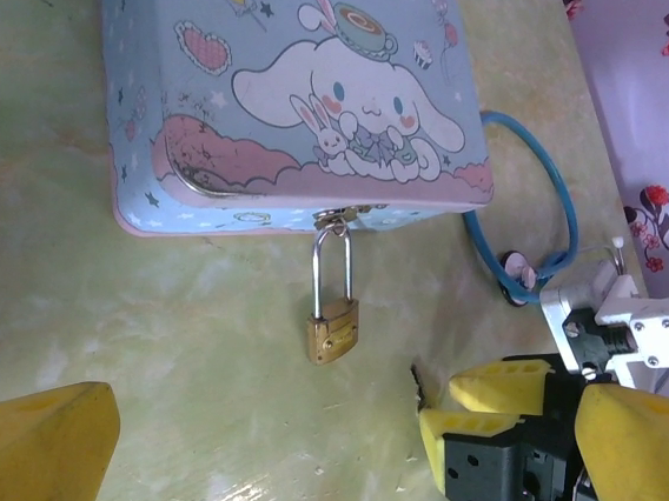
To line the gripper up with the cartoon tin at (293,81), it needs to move 21 mm to the left.
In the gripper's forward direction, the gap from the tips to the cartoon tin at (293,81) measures 109 mm.
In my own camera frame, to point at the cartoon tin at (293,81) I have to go up.
